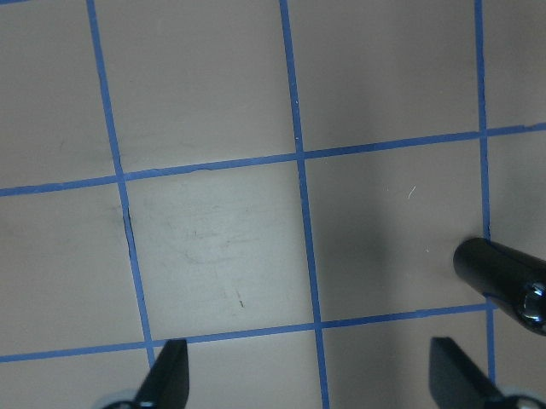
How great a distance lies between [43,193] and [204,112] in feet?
0.802

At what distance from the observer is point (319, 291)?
54.8cm

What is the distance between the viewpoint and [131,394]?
0.570m

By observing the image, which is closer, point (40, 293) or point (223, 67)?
point (223, 67)

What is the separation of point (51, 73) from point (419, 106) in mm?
477

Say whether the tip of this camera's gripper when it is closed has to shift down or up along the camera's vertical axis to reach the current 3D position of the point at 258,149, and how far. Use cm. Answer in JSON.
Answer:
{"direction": "up", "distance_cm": 13.0}

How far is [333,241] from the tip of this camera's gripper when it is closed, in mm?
383

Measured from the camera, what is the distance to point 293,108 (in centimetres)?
51.2

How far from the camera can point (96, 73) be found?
0.506 metres

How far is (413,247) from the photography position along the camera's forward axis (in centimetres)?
53.9

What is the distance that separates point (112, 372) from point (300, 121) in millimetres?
444

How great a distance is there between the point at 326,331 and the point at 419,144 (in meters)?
0.287

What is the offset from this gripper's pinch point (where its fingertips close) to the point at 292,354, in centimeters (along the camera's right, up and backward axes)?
(1.0, -15.7, -40.1)

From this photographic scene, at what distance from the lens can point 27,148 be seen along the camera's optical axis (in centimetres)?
52.0

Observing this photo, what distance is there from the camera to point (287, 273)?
54.5 centimetres

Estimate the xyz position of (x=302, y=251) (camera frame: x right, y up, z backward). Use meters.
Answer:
(0.035, -0.066, -0.540)

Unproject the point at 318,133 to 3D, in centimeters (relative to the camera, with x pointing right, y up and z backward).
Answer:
(5.5, 9.2, -51.7)

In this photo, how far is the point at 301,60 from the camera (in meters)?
0.503

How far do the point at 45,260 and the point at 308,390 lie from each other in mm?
412

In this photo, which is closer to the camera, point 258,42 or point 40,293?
point 258,42

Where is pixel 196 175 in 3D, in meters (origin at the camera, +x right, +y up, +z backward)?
(-0.107, 0.037, -0.525)

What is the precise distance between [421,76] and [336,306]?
0.327 m

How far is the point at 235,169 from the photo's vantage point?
0.524 m

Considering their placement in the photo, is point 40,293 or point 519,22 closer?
point 519,22

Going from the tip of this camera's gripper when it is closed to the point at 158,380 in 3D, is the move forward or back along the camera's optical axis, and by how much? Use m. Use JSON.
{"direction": "back", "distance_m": 0.044}
